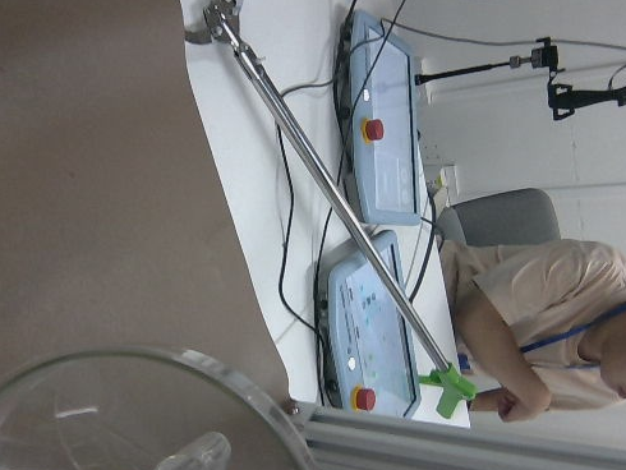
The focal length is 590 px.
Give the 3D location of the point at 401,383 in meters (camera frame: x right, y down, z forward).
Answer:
(0.136, 0.229, 0.917)

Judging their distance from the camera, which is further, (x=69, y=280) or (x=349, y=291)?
(x=349, y=291)

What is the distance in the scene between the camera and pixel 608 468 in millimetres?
395

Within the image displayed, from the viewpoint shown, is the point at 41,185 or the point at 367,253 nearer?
the point at 41,185

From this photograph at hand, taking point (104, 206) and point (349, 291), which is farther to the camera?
point (349, 291)

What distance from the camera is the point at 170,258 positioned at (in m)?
0.40

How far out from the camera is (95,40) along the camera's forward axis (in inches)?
13.88

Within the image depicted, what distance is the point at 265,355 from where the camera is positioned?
0.53 meters

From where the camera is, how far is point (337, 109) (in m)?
0.85

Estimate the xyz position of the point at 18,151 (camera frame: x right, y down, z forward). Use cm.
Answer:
(-15.4, -4.4, 30.5)

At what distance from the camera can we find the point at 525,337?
129.1 cm

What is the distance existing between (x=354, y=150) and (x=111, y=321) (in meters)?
0.56

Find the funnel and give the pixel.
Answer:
(119, 457)

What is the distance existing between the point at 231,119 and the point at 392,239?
38.9 centimetres

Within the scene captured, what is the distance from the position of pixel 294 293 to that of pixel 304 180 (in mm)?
143

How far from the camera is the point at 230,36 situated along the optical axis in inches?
23.07

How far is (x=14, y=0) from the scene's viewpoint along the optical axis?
0.31 metres

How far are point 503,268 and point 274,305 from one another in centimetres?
78.1
